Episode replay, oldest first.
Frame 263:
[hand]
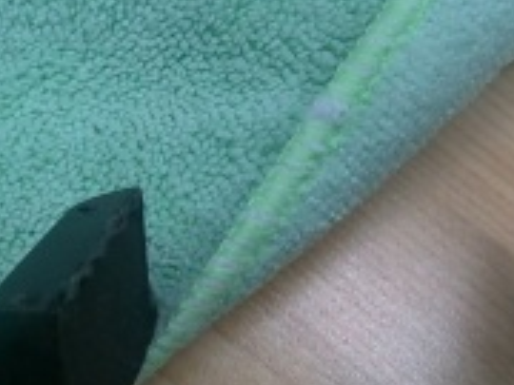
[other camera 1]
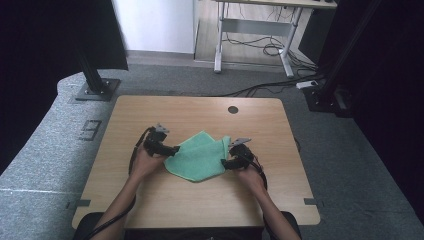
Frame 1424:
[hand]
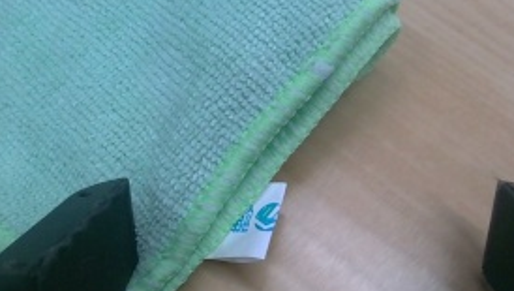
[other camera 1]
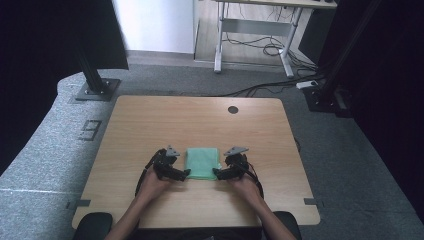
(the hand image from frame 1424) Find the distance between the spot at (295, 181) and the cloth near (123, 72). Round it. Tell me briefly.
Estimated: 5 cm.
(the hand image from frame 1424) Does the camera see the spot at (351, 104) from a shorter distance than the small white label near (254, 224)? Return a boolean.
false
